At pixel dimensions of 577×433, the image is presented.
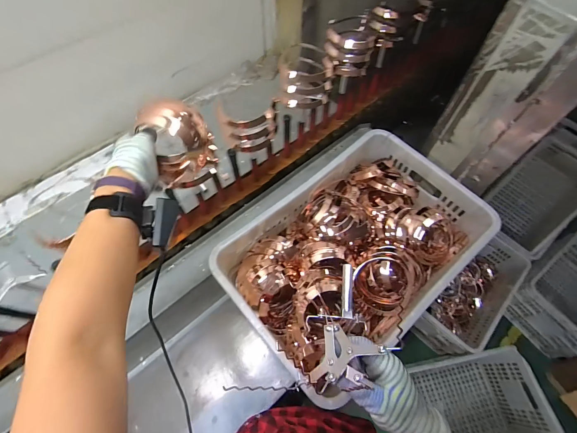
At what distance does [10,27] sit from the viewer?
57.2 centimetres

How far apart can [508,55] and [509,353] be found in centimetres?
113.5

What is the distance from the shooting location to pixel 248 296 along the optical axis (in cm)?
58.2

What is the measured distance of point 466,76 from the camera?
591 millimetres

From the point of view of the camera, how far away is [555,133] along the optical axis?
5.943ft

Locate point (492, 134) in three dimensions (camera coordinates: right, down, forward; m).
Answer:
(0.421, -0.170, 0.615)

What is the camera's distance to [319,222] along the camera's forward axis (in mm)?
606

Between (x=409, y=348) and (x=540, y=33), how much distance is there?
129.2 cm

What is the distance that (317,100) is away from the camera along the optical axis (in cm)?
65.9

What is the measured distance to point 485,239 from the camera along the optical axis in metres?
0.603

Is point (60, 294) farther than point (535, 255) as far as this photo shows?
No

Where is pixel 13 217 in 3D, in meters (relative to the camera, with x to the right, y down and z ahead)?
(-0.672, 0.003, 0.729)

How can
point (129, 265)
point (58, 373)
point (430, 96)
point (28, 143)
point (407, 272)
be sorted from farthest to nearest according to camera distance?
point (430, 96)
point (28, 143)
point (407, 272)
point (129, 265)
point (58, 373)

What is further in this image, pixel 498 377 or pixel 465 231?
pixel 498 377

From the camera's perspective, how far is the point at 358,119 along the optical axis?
37.96 inches

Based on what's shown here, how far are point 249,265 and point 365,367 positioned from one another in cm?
33.1

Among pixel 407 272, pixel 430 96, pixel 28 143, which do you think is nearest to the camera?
pixel 407 272

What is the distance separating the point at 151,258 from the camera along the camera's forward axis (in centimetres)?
66.4

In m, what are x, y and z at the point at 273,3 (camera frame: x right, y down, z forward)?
(-0.044, -0.616, 0.860)

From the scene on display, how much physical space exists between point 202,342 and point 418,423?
0.592 m

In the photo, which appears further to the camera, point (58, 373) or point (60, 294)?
point (60, 294)

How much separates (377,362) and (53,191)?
863mm

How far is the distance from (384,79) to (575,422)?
57.76 inches
